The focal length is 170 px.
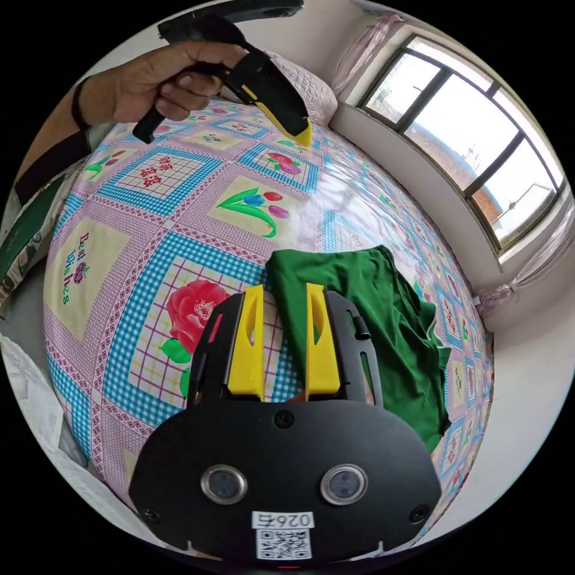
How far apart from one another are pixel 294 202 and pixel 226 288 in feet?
0.960

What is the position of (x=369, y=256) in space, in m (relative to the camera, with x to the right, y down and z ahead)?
(0.202, -0.087, 0.393)

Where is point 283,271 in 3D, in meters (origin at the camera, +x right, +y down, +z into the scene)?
(-0.010, -0.031, 0.257)

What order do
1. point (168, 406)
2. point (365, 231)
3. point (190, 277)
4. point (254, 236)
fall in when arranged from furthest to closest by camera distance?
point (365, 231) > point (254, 236) > point (190, 277) > point (168, 406)

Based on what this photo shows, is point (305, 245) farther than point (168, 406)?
Yes

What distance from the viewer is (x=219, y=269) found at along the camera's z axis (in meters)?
0.241

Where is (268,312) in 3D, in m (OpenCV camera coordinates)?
(-0.031, 0.031, 0.244)

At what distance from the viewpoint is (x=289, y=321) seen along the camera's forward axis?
0.768 ft

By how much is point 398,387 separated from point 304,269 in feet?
1.022

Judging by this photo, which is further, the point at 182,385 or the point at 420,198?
the point at 420,198

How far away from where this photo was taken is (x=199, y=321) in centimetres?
20.1

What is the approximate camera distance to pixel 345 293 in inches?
11.82

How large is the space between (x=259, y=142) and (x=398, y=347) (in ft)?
2.616

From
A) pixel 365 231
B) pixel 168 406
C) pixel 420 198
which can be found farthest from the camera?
pixel 420 198

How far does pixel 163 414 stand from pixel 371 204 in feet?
2.939

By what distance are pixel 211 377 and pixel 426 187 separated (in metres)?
1.941

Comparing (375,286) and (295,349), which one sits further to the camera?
(375,286)

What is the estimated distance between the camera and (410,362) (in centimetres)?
31.3

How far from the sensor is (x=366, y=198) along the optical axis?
64.2cm

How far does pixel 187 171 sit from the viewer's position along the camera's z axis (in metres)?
0.299

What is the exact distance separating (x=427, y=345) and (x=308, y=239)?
0.399 m

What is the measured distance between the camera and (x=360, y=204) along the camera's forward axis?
1.895 ft

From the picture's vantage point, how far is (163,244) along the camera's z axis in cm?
21.9
